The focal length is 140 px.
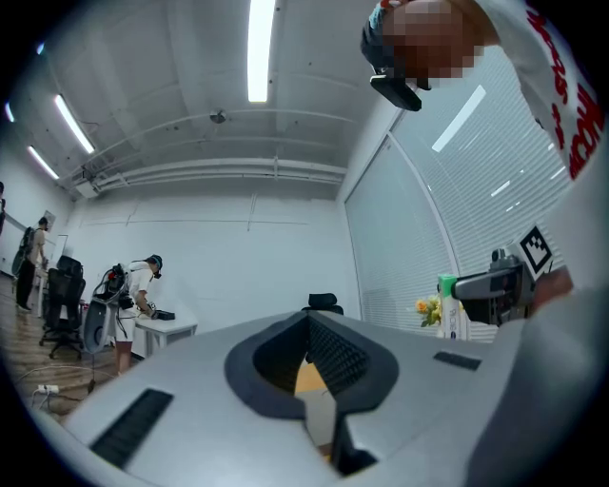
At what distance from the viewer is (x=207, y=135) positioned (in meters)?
1.794

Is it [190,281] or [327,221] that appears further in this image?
[327,221]

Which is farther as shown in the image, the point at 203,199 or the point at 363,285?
the point at 203,199

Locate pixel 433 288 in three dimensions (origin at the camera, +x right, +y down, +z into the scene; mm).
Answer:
(759, 277, 654)

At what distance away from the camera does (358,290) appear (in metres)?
1.465

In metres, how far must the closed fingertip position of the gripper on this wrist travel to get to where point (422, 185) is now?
1.035

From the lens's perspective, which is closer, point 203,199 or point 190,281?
point 190,281

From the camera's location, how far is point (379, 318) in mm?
1101

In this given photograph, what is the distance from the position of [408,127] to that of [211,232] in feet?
7.697

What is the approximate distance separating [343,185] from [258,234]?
53.25 inches

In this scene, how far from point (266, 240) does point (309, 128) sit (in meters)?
1.917

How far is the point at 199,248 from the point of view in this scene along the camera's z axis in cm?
160.7

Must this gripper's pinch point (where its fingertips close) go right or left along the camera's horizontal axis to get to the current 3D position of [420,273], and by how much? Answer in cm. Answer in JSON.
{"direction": "right", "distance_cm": 73.4}

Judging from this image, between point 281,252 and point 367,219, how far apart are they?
1.077m

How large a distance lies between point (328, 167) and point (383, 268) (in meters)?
1.403

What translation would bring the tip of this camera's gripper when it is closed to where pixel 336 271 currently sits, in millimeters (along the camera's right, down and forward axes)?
(397, 326, 1667)

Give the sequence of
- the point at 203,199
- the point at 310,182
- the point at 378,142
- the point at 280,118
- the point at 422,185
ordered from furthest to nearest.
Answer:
the point at 310,182
the point at 203,199
the point at 280,118
the point at 378,142
the point at 422,185

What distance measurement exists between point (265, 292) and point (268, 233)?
74.8cm

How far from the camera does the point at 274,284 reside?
1.604m

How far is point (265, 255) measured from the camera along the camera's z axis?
1.723m

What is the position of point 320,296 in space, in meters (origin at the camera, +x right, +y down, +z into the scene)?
(0.175, 0.609, 1.533)

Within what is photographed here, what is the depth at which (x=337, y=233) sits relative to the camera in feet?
6.544

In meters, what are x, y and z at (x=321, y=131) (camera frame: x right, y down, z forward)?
(0.275, -1.824, 2.021)

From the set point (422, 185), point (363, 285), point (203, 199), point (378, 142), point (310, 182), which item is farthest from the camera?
point (310, 182)

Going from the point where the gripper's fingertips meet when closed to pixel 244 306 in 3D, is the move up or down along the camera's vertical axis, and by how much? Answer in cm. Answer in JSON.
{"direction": "down", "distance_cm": 67.5}

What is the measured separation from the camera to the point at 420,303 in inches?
16.96

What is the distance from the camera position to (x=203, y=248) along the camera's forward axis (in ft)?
5.312
